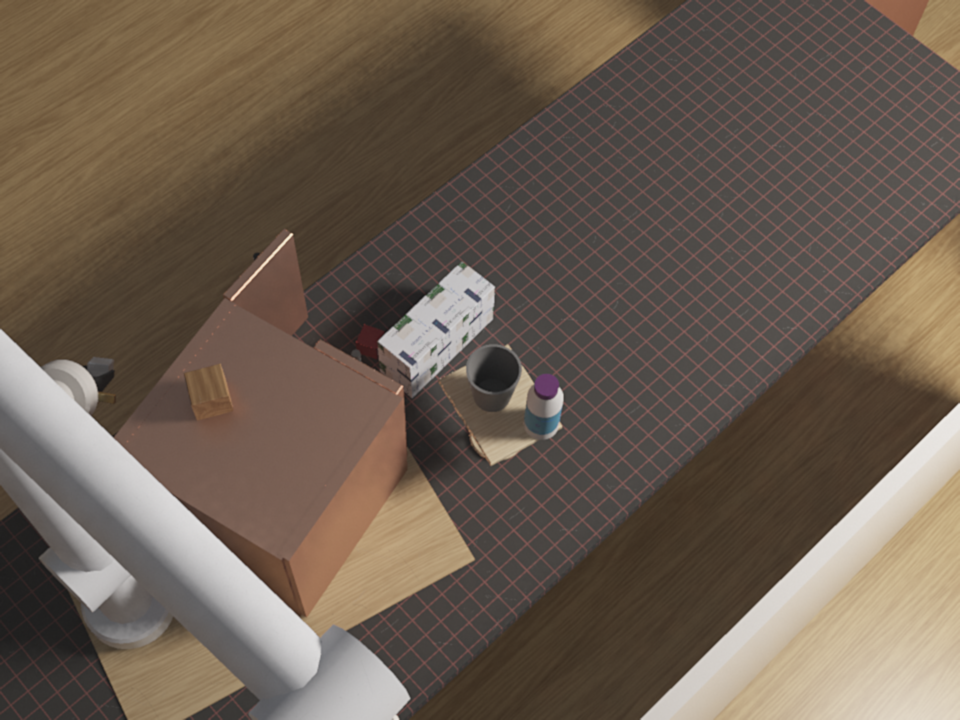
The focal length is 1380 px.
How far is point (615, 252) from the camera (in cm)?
203.0
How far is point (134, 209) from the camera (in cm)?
290.4
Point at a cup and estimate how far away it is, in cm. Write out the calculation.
Pixel: (493, 376)
Edge pixels: (477, 405), (504, 346)
Apparent size = √((504 - 477)² + (405 - 346)²) = 65 px
Physical size ≈ 8.3 cm
Distance = focal length × physical size / apparent size = 1380 × 8.3 / 65 = 176.2 cm
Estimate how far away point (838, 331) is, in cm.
280.8
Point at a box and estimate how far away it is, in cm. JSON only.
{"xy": [436, 329], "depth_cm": 186.0}
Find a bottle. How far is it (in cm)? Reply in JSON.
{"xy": [543, 407], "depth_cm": 169.4}
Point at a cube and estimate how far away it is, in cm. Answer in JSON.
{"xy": [369, 341], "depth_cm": 191.9}
